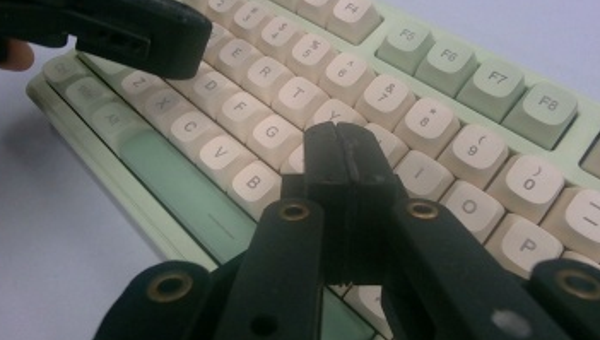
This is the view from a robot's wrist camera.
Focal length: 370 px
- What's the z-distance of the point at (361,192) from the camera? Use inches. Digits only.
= 3.1
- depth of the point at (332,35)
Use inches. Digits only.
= 6.4
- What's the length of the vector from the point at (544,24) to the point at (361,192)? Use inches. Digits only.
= 7.0
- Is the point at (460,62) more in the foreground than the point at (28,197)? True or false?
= true
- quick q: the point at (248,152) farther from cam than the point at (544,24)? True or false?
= false
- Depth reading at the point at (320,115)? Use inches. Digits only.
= 5.5
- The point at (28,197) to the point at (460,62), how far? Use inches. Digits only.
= 7.7
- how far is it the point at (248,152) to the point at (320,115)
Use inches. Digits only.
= 1.2
